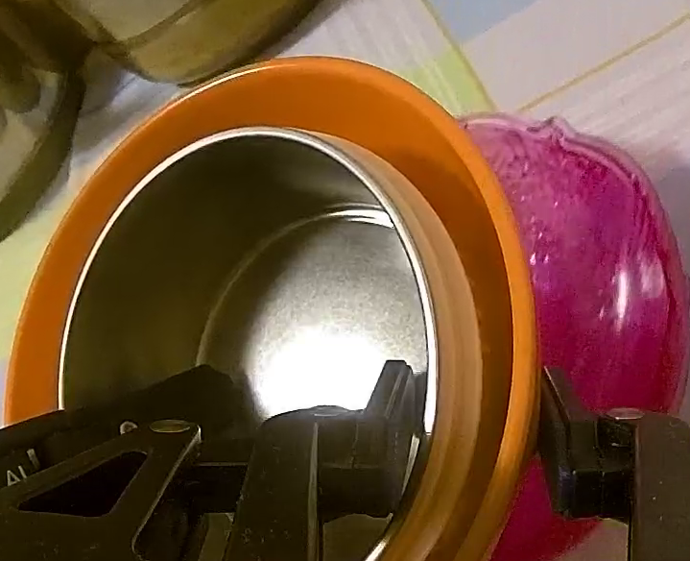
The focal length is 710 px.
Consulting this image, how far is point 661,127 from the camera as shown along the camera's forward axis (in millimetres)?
291

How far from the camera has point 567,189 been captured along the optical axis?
0.247 meters

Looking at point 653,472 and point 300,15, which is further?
point 300,15

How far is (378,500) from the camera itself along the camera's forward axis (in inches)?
3.70

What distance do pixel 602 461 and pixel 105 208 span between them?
13.5cm

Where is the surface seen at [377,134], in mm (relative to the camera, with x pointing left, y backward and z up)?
(-6, -142, 29)

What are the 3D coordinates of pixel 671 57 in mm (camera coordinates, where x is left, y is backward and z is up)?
(-152, -303, 104)

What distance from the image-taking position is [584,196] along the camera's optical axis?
24.0 centimetres

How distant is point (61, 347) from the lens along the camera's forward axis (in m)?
0.166

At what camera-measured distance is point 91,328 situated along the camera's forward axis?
0.169 m

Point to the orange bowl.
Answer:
(243,112)

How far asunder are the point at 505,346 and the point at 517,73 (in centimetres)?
28.0

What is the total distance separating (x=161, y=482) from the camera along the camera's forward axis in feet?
0.271

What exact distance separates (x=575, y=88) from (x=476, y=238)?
0.243 meters

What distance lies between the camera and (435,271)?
0.114 m

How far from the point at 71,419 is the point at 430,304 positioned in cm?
7.0

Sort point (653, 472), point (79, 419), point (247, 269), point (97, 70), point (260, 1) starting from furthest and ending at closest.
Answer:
point (97, 70)
point (260, 1)
point (247, 269)
point (79, 419)
point (653, 472)

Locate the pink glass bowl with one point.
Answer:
(599, 256)

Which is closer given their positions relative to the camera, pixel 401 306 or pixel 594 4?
pixel 401 306
